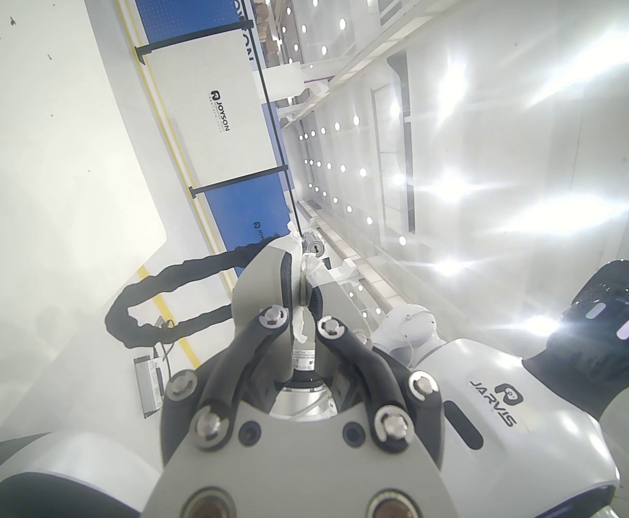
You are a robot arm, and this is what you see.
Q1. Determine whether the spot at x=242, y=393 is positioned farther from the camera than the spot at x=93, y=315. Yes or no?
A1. no

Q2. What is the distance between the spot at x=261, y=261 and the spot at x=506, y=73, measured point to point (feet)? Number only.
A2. 15.8

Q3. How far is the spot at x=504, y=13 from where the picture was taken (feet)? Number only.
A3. 9.8

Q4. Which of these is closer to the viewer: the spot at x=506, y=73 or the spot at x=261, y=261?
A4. spot at x=261, y=261

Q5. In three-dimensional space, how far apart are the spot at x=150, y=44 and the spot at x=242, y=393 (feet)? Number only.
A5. 11.1

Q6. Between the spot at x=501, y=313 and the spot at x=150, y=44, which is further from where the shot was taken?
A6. spot at x=501, y=313

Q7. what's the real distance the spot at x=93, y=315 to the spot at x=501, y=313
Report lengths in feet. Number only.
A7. 17.3

